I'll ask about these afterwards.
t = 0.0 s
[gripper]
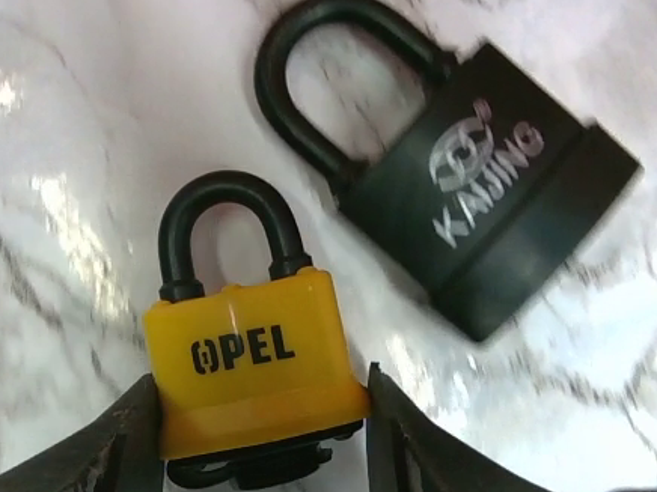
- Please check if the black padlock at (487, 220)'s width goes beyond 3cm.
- yes
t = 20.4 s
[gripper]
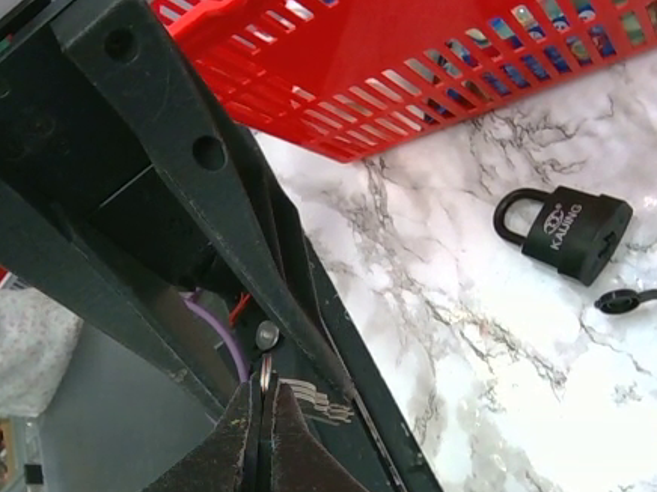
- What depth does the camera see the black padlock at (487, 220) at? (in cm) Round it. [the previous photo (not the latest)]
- 13cm
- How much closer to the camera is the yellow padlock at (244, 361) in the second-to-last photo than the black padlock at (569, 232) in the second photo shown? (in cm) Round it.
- 25cm
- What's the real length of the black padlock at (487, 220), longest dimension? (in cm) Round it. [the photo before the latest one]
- 9cm
